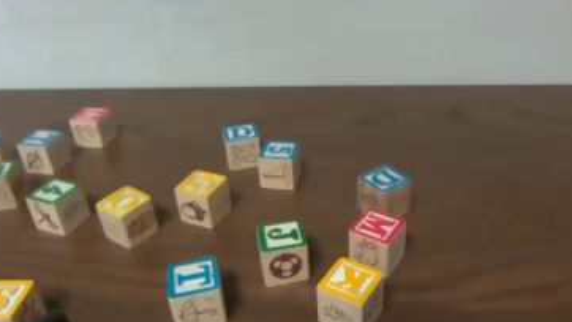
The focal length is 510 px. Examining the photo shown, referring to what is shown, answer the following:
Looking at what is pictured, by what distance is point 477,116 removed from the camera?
531 mm

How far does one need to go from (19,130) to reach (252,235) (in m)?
0.332

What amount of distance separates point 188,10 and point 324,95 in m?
0.184

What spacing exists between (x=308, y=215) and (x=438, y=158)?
143 millimetres

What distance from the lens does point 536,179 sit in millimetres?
421

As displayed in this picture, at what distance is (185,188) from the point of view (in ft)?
1.289

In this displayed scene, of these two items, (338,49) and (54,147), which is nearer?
(54,147)

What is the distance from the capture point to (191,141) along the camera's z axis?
523mm

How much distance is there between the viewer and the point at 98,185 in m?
0.464

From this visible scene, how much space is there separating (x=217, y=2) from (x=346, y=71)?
0.556ft

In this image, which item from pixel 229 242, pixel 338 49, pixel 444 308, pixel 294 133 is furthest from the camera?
pixel 338 49

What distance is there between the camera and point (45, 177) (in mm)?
481

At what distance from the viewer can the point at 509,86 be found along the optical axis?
0.590 m

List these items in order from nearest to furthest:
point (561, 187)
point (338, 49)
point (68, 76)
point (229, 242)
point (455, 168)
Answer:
point (229, 242) < point (561, 187) < point (455, 168) < point (338, 49) < point (68, 76)

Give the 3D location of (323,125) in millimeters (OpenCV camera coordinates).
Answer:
(40, -37, 536)

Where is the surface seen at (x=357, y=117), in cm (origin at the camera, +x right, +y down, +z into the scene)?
(7.8, -4.6, 54.5)

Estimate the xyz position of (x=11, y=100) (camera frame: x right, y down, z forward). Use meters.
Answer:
(-0.332, -0.074, 0.649)

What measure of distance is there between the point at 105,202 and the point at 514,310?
289mm

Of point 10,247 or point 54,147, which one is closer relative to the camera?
point 10,247

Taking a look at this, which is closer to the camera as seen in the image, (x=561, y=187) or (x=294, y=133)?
(x=561, y=187)

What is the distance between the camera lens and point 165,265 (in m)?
0.366

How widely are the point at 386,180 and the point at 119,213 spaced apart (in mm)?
194

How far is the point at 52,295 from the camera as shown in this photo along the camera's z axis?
1.145 feet
